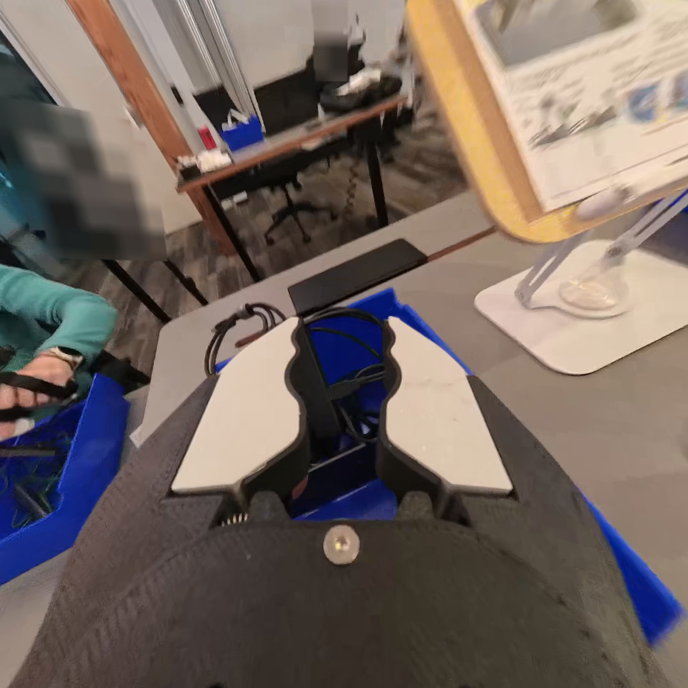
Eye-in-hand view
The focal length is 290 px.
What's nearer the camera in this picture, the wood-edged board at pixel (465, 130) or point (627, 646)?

point (627, 646)

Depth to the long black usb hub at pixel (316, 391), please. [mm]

277 millimeters

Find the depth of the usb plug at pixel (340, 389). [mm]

272 millimeters

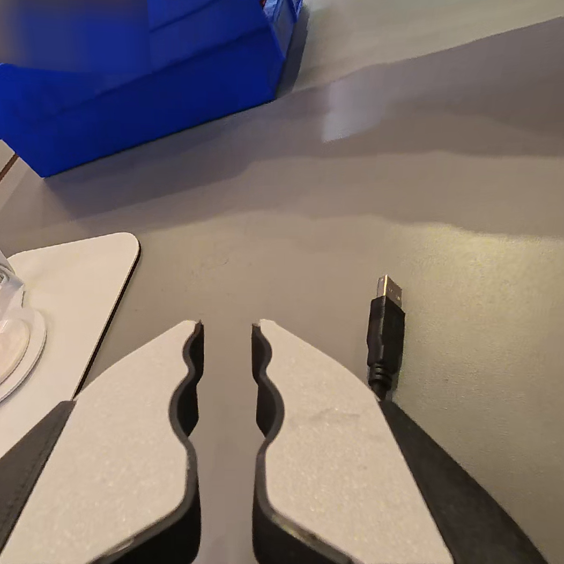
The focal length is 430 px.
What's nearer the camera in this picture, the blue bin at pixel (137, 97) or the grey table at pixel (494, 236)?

the grey table

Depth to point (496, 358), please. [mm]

174 millimeters

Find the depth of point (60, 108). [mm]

391 millimeters

